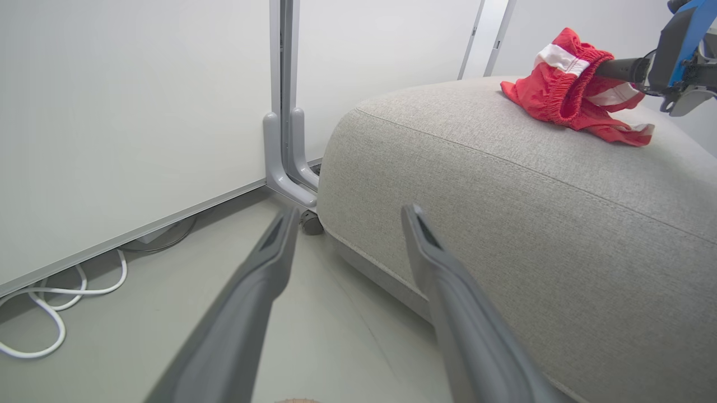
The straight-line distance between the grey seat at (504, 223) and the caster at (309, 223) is 440 millimetres.
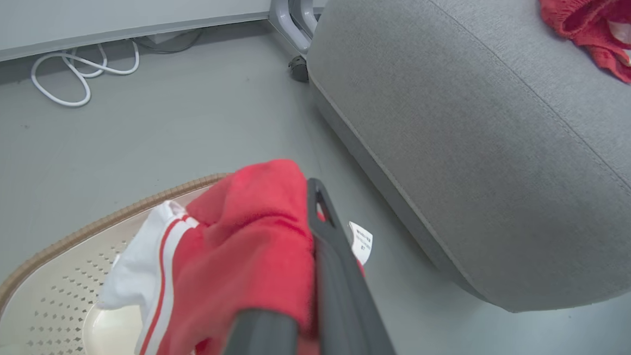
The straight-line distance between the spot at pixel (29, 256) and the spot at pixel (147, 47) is 463 millimetres.
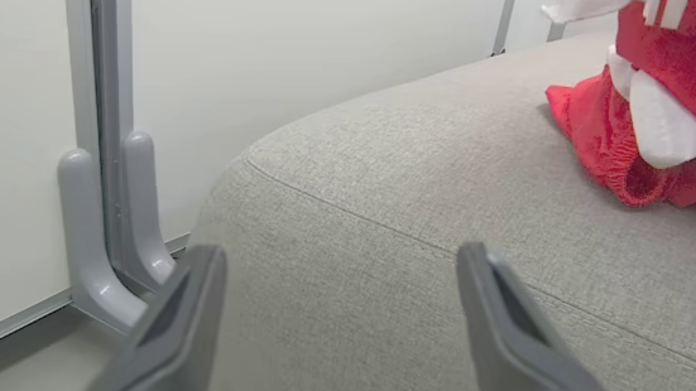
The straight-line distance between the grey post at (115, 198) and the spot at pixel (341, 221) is 417 millimetres.
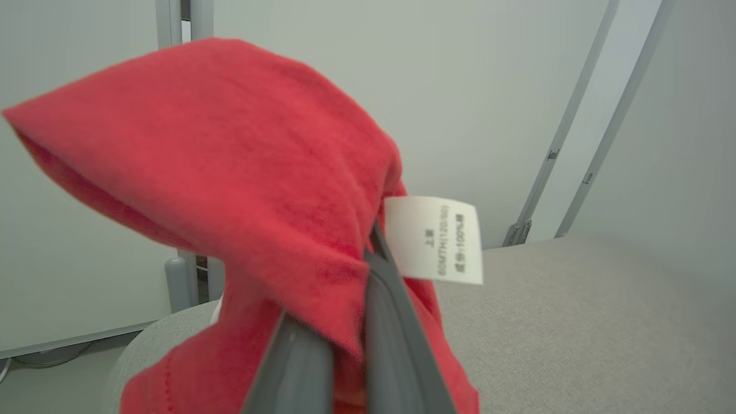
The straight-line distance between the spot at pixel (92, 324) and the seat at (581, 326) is 883 millimetres.
